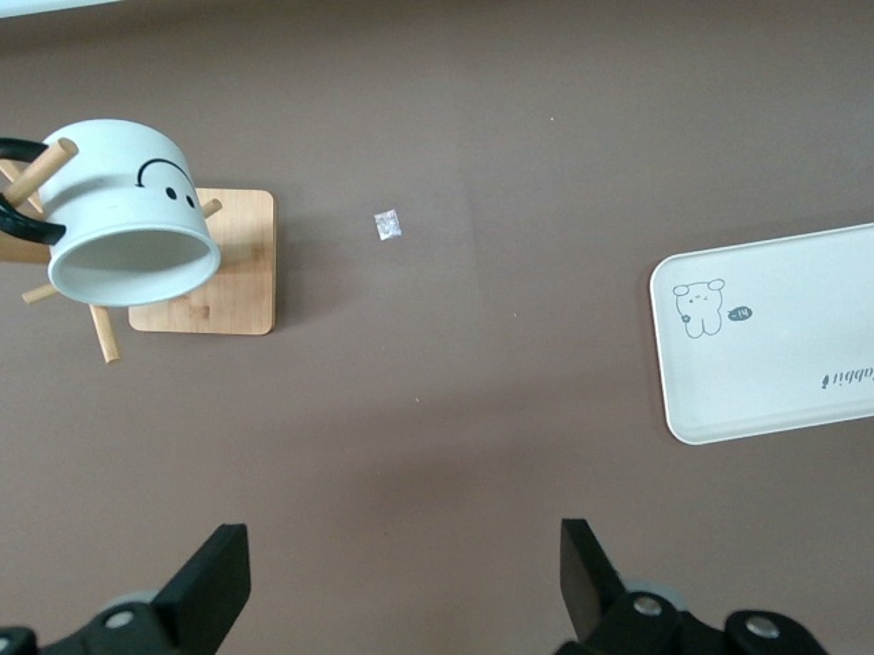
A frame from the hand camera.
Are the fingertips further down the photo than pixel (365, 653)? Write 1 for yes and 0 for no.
0
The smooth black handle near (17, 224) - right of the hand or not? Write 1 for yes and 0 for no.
0
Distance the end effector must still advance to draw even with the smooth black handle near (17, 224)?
4.8 in
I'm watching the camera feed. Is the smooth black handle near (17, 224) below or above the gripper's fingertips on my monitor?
above
